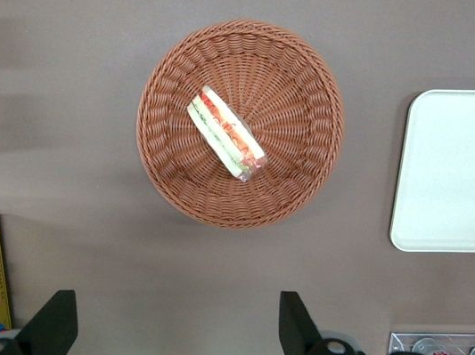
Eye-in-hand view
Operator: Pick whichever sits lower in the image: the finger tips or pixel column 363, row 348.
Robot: Pixel column 363, row 348.
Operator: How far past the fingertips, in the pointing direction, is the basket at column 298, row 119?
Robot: 0.382 meters.
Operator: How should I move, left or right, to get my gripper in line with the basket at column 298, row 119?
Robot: Right.
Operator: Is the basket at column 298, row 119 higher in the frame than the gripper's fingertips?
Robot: Yes.
